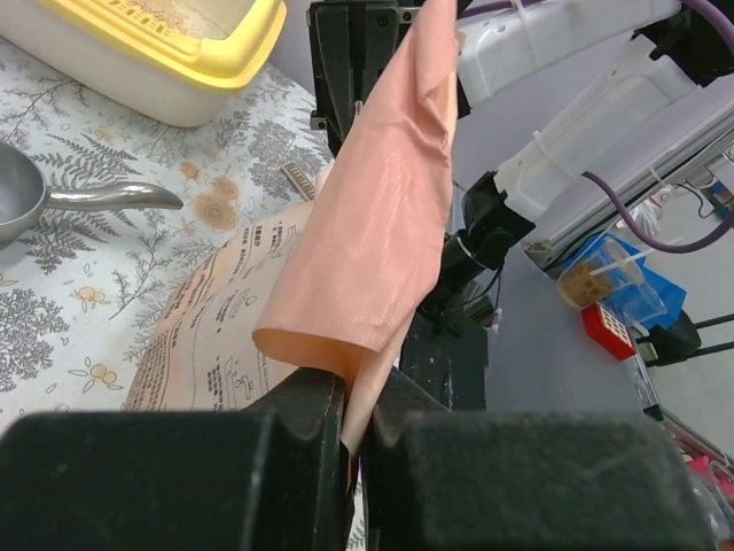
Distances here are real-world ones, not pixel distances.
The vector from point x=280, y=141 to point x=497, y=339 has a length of 0.391 meters.
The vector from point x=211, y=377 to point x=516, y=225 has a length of 0.421 meters.
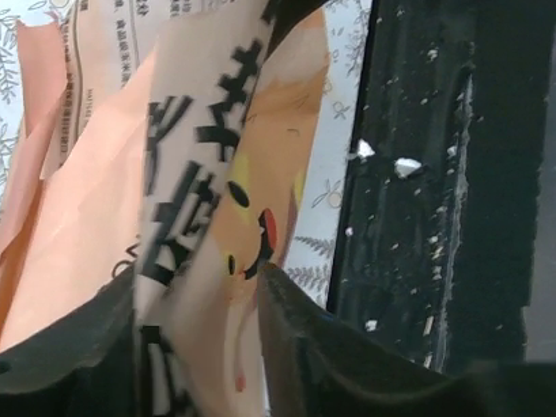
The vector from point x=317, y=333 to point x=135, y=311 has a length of 0.039 meters.
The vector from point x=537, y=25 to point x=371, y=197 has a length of 0.161 meters.
